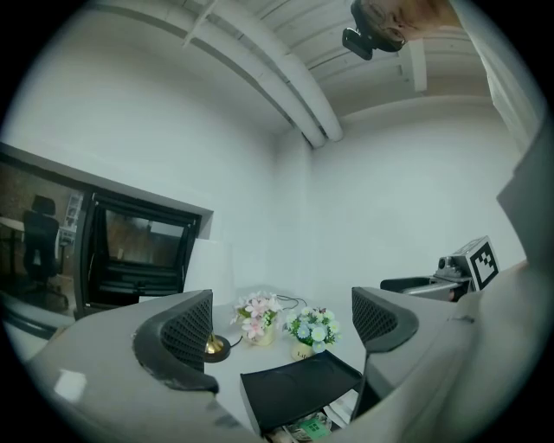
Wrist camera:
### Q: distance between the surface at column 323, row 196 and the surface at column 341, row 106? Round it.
110 centimeters.

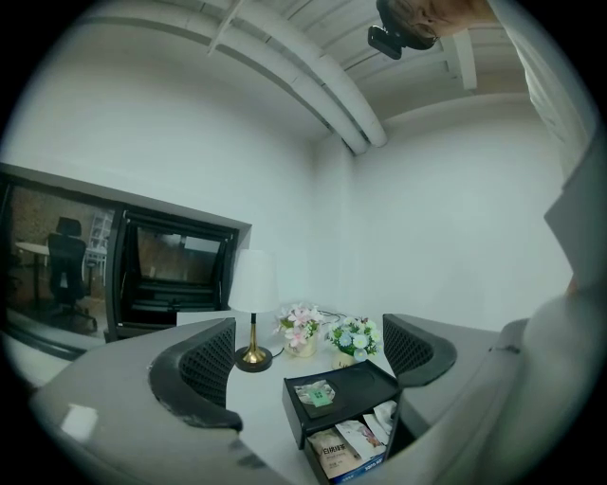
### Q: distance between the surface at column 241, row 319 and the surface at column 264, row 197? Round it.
87 centimeters.

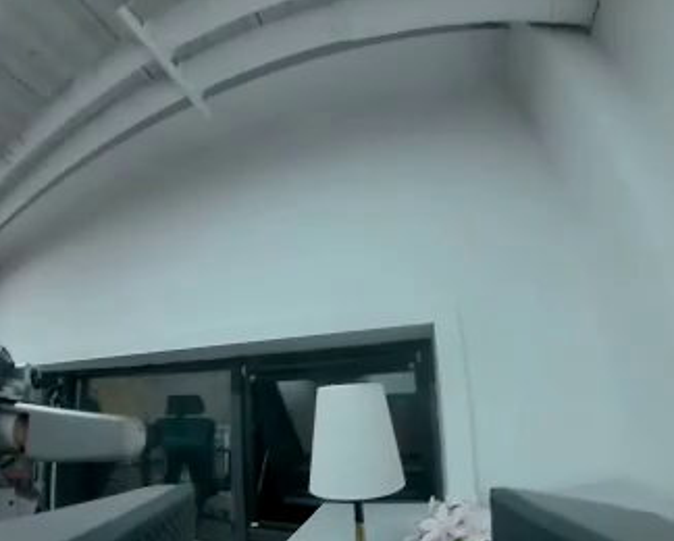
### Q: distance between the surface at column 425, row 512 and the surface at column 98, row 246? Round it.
224 centimeters.

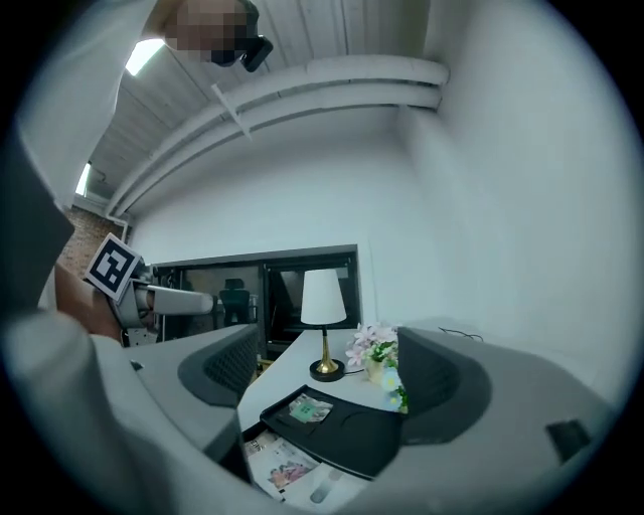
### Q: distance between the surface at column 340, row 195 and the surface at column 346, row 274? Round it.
68 centimeters.

